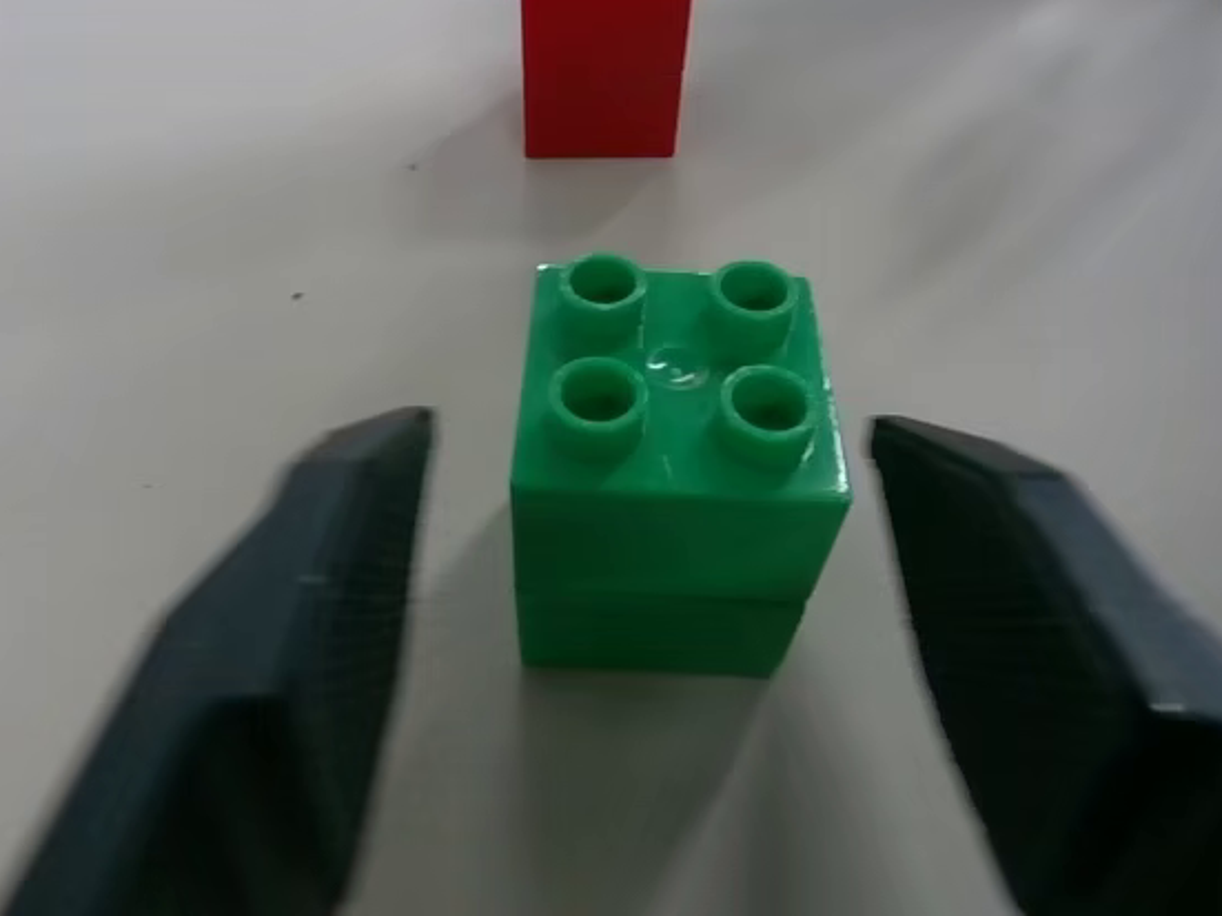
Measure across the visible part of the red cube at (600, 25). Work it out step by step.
Physical size ≈ 3.1 cm
Opposite edges: (522, 25), (688, 25)
Size in pixels = 688 - 522 = 166 px
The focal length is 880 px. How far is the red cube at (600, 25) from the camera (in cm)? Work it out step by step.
Depth = focal length * physical size / size in pixels = 880 * 3.1 / 166 = 16.4 cm
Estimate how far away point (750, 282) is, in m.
0.095
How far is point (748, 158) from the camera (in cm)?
18.0
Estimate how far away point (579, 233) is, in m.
0.165
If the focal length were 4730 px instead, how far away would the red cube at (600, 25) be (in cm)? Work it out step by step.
Depth = focal length * physical size / size in pixels = 4730 * 3.1 / 166 = 88.3 cm
